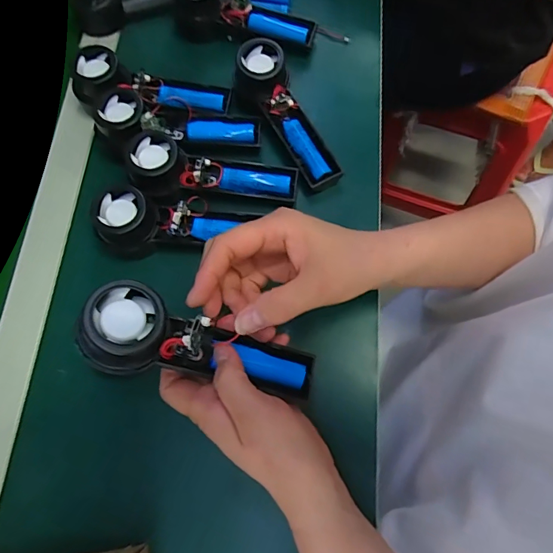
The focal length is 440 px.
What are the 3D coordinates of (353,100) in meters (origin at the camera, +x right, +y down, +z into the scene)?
(0.085, -0.193, 0.479)

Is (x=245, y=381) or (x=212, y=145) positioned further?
(x=212, y=145)

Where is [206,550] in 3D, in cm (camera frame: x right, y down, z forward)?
(-5.8, 22.8, 36.4)

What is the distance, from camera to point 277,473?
255mm

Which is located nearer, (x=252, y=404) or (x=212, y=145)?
(x=252, y=404)

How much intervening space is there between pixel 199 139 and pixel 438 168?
1.004 meters

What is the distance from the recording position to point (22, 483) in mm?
353

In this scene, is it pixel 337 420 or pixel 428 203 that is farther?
pixel 428 203

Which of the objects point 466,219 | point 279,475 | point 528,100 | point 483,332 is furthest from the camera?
point 528,100

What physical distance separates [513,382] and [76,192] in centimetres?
40.2

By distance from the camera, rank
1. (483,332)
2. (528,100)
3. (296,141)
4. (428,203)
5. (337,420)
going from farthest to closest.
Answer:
(428,203) > (528,100) > (296,141) > (337,420) > (483,332)

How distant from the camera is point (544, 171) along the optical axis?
121.1cm

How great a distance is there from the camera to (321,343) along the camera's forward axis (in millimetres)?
413

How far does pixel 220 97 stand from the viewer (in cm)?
45.0

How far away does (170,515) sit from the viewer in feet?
1.223

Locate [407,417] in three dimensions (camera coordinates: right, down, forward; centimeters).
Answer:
(11.7, 12.6, 38.9)

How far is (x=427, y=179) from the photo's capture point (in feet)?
4.042

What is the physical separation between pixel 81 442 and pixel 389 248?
12.01 inches

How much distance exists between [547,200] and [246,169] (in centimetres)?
26.4

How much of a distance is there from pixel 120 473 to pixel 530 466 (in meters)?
0.313

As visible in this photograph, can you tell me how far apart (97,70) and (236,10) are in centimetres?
16.6

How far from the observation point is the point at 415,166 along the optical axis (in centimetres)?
125.2

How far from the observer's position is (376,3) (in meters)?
0.512
